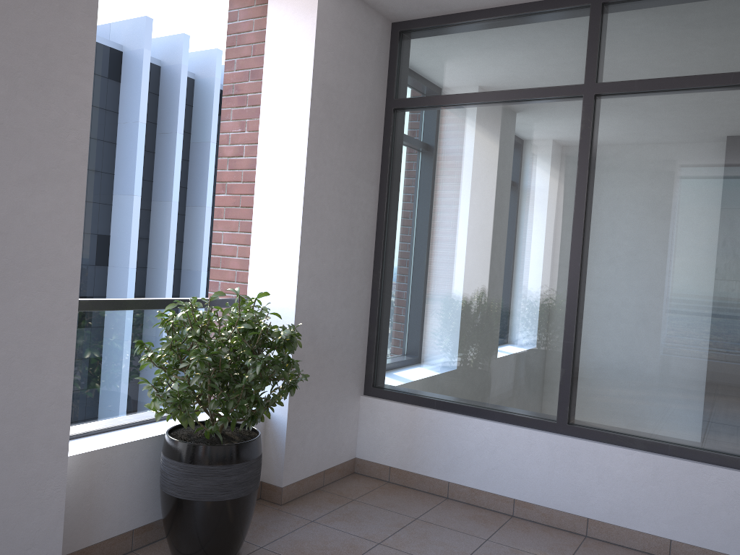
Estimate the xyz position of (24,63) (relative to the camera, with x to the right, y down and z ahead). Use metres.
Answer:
(-1.14, -0.71, 2.12)

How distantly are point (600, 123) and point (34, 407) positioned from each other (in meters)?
2.99

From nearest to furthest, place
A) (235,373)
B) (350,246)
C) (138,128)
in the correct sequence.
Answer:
1. (235,373)
2. (350,246)
3. (138,128)

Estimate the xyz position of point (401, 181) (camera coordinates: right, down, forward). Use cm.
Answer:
(20, -61, 407)

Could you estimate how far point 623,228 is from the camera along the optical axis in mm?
3381

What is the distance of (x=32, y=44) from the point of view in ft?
7.01

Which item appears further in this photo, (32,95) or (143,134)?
(143,134)

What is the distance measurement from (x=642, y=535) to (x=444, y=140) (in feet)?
7.98

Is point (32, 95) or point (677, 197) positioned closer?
point (32, 95)

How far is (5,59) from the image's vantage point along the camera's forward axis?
2063 millimetres

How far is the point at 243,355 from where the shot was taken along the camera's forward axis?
268cm

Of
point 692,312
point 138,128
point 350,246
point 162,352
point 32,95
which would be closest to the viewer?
point 32,95

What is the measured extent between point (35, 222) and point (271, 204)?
4.97 ft

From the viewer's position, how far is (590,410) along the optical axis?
11.3 ft

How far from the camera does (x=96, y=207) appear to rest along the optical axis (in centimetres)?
5942

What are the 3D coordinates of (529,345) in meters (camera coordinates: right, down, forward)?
(0.90, 0.39, 3.62)

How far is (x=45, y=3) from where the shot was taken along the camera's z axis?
216cm

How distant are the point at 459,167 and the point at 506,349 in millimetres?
1121

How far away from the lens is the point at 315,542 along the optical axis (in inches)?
121

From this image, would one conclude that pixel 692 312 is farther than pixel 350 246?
No

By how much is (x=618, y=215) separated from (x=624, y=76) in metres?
0.74

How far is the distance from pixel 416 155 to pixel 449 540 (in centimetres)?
224

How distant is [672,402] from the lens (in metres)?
3.24
